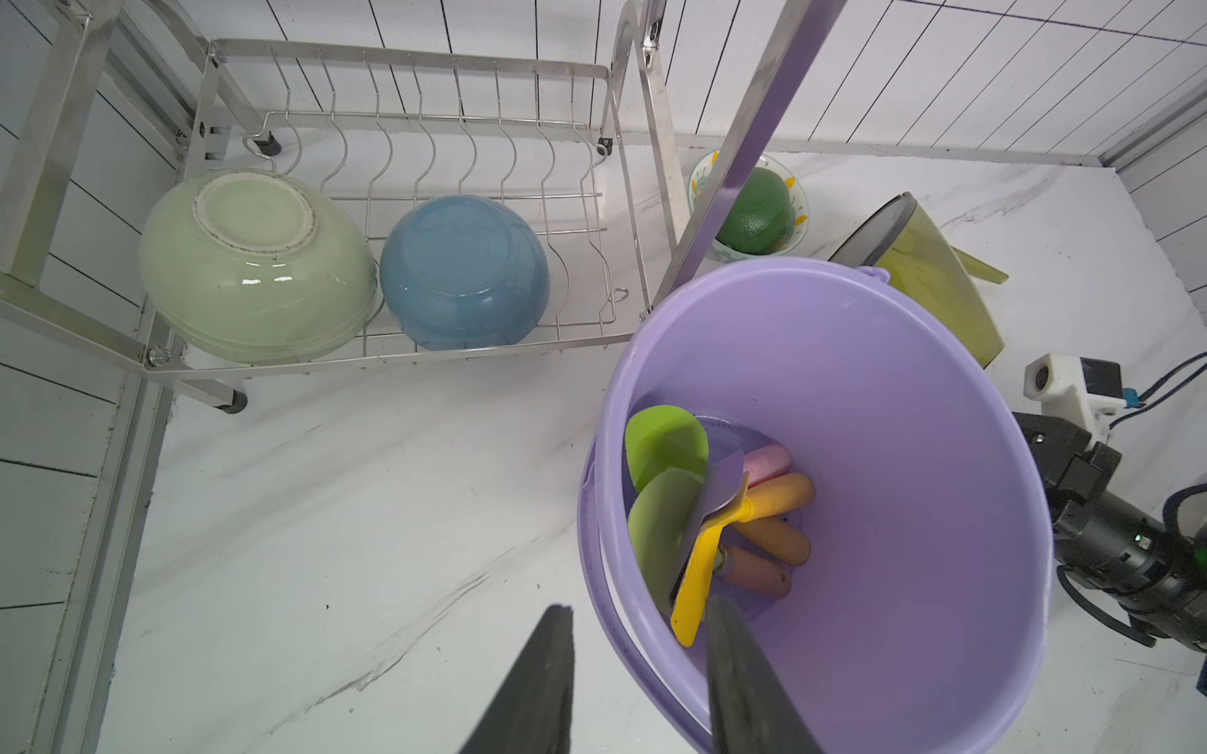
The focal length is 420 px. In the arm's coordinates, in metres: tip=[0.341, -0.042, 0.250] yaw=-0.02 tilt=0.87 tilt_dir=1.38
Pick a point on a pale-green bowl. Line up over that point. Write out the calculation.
Pale-green bowl: pixel (254, 261)
Where the gripper would land: (562, 579)
Offset right in the picture ≈ -0.174 m
Offset up in the picture ≈ 0.147 m
Picture right, in the arm's axes = (cos(yaw), sin(yaw)) = (cos(-0.02), sin(-0.02)) = (1.000, -0.020)
Picture up, in the arm's axes = (-sin(yaw), cos(yaw)) = (0.020, 1.000)
Move = offset right × picture right + offset up × picture up = -0.174 × (1.000, -0.020) + 0.147 × (0.020, 1.000) = (-0.171, 0.150) m
New position = tip + move = (0.341, -0.042) + (-0.171, 0.150) = (0.170, 0.108) m
Distance to move = √((-0.171)² + 0.150²) = 0.227 m
Lined up to begin with (within 0.02 m)? 0.227 ≥ 0.02, so no
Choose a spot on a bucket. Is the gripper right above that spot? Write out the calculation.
Bucket: pixel (915, 490)
Where the gripper would land: (562, 579)
Offset right in the picture ≈ 0.198 m
Offset up in the picture ≈ 0.047 m
Picture right, in the arm's axes = (cos(yaw), sin(yaw)) = (cos(-0.02), sin(-0.02)) = (1.000, -0.020)
Picture up, in the arm's axes = (-sin(yaw), cos(yaw)) = (0.020, 1.000)
Move = offset right × picture right + offset up × picture up = 0.198 × (1.000, -0.020) + 0.047 × (0.020, 1.000) = (0.199, 0.043) m
New position = tip + move = (0.341, -0.042) + (0.199, 0.043) = (0.540, 0.001) m
Distance to move = √(0.199² + 0.043²) = 0.204 m
Lined up (within 0.02 m)? 0.204 ≥ 0.02, so no
